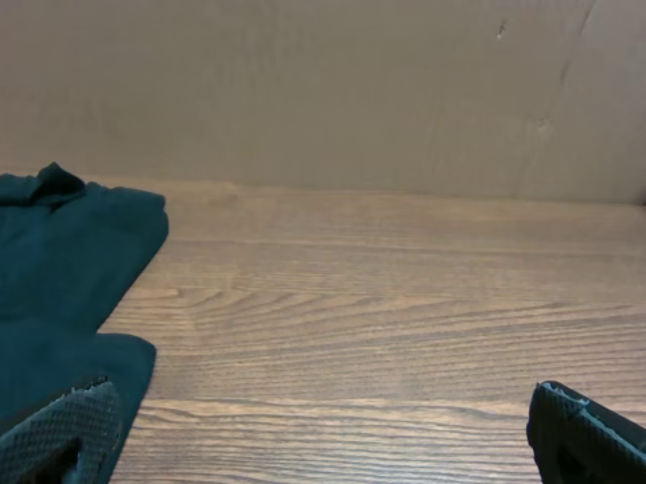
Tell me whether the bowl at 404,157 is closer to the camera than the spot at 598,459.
not in the image

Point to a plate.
not in the image

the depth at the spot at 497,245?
approximately 51.8 cm

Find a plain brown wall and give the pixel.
295,81

